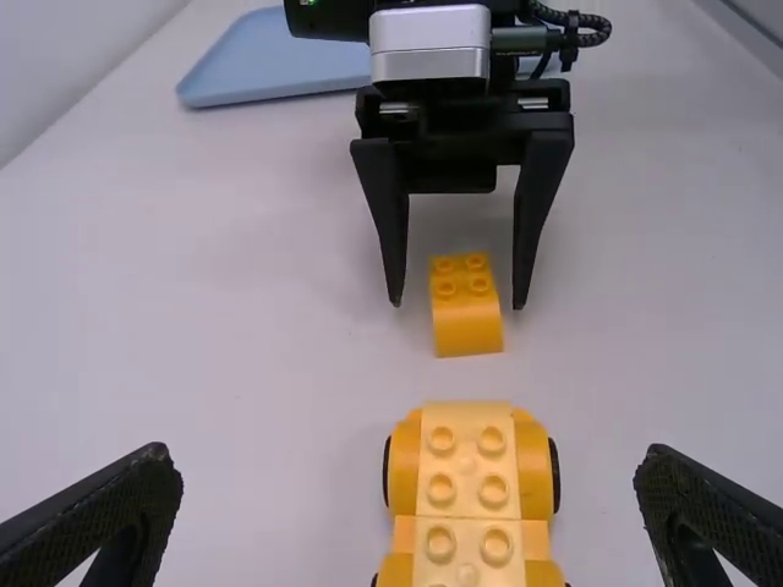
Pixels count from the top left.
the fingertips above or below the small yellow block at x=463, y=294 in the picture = below
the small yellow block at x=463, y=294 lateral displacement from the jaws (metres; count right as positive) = 0.028
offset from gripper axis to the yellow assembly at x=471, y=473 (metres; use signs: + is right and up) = 0.021, -0.043
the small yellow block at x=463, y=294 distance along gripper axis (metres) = 0.133
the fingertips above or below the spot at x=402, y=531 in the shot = above
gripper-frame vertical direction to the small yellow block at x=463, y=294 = down
